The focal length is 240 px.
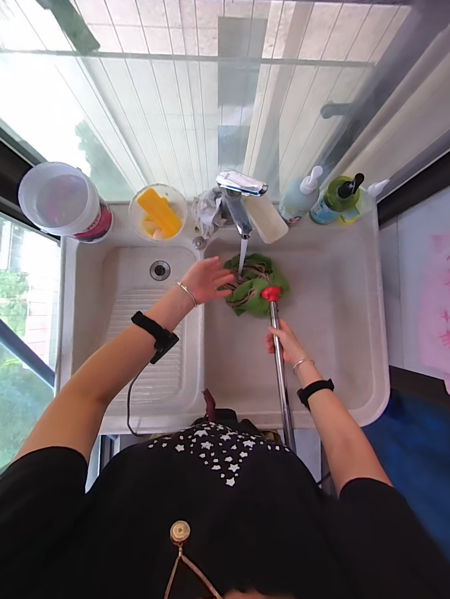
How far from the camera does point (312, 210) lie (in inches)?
23.97

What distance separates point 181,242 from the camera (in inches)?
29.55

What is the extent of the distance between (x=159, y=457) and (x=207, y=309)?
51.9 centimetres

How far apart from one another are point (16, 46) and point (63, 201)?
0.289 meters

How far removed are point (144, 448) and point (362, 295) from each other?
63.4cm

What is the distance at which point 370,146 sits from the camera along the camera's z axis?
72.9 centimetres

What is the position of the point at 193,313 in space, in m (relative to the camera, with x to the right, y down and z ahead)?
(-0.092, 0.041, 0.700)

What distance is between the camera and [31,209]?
509 mm

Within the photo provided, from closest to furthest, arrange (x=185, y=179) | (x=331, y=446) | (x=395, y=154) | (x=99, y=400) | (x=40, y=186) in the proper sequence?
1. (x=99, y=400)
2. (x=331, y=446)
3. (x=40, y=186)
4. (x=395, y=154)
5. (x=185, y=179)

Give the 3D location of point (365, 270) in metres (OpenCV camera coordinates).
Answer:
(0.385, -0.079, 0.644)

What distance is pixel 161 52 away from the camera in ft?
1.534

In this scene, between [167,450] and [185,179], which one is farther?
[185,179]

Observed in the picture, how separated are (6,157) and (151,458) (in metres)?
0.615

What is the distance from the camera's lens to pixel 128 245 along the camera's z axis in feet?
2.458

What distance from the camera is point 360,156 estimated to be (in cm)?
76.3

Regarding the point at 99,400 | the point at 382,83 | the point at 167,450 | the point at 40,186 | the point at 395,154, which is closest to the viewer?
the point at 167,450

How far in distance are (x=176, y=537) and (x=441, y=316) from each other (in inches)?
24.56

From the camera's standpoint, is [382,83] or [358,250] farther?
[358,250]

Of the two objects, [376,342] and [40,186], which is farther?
[376,342]

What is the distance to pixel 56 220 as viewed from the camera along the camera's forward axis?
579 mm

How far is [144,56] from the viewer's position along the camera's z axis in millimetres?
468

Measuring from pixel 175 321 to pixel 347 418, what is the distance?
35.3cm

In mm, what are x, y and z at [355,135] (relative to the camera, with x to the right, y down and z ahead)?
(302, -380, 546)
